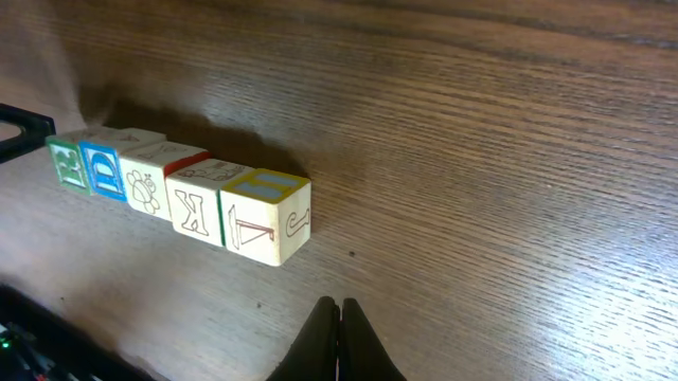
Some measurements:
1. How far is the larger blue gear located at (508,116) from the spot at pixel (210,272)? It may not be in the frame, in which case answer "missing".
missing
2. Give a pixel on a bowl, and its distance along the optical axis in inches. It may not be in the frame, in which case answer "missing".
missing
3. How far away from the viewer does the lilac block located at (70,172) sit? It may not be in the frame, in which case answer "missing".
missing
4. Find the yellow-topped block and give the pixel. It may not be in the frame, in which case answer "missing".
(265,216)
